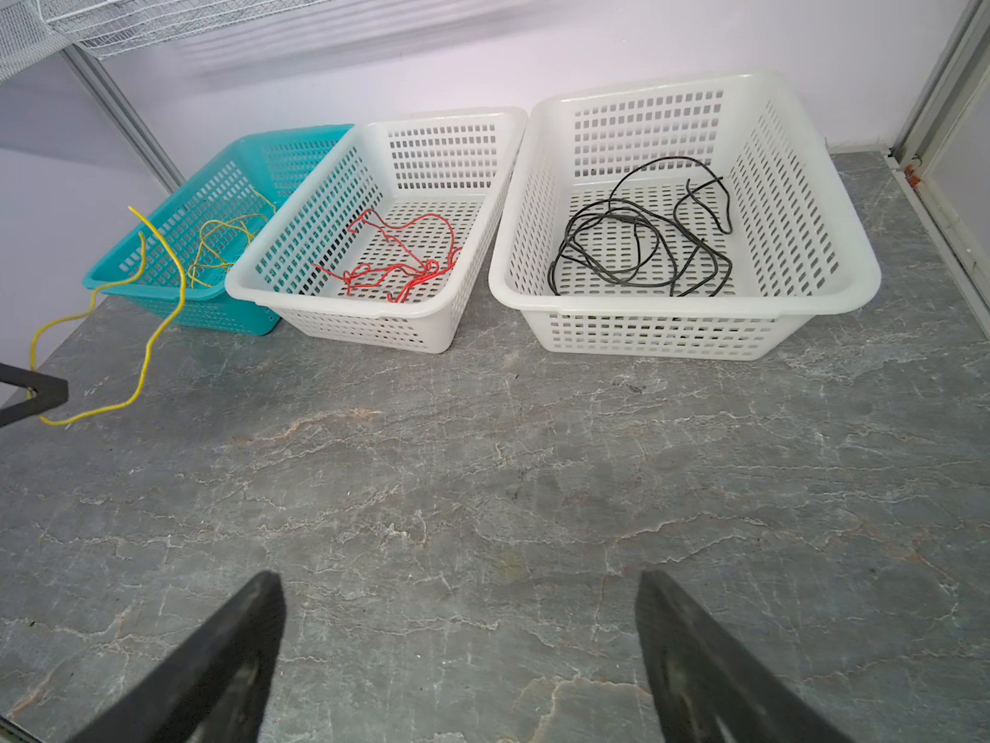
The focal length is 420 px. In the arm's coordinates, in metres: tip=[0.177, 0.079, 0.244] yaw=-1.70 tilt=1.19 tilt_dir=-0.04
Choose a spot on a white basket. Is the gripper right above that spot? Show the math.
White basket: pixel (796, 246)
Where the gripper would land: (540, 687)
Error right in the picture ≈ 0.254 m
Error up in the picture ≈ 0.265 m
Picture right, in the arm's axes = (cos(yaw), sin(yaw)) = (cos(-1.70), sin(-1.70)) = (-0.129, -0.992)
Picture up, in the arm's axes = (-sin(yaw), cos(yaw)) = (0.992, -0.129)
Move = error right · picture right + error up · picture up = 0.254 · (-0.129, -0.992) + 0.265 · (0.992, -0.129) = (0.230, -0.286) m
Target = tip + move = (0.177, 0.079) + (0.230, -0.286) = (0.407, -0.207) m
Distance to move = √(0.230² + (-0.286)²) = 0.367 m
Lined up (within 0.02 m)? 0.367 ≥ 0.02, so no
